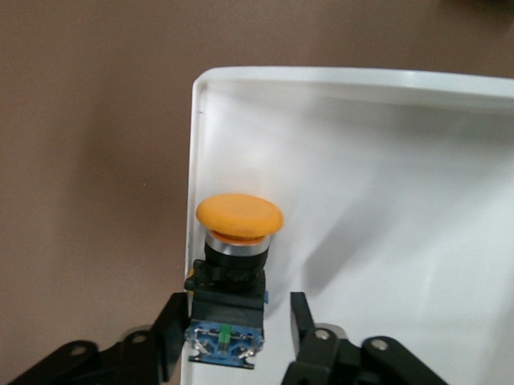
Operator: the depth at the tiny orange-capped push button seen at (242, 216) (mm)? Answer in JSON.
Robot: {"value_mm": 133}
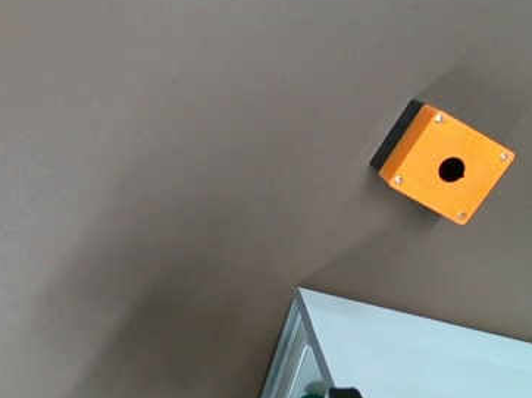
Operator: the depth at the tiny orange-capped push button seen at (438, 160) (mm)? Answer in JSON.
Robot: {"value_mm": 459}
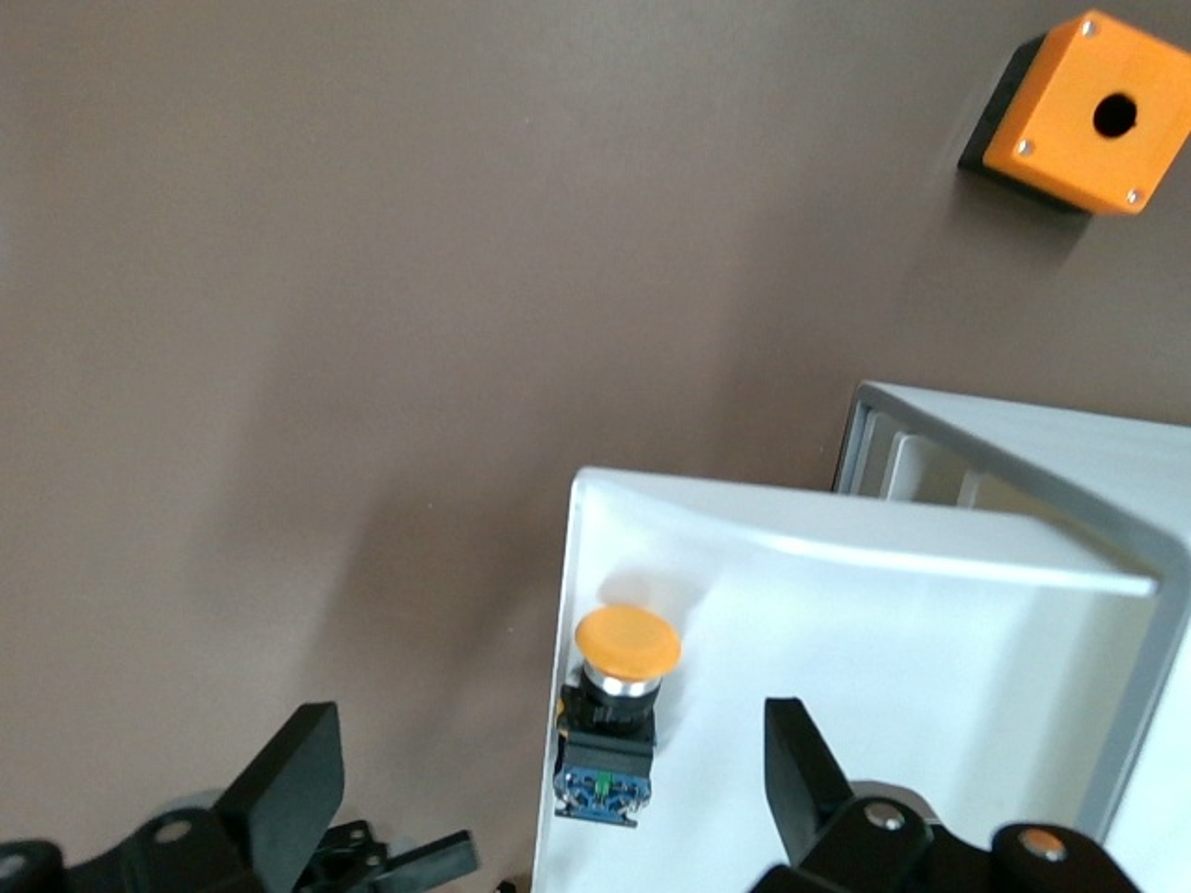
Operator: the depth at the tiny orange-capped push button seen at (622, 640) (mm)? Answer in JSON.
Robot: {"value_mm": 259}
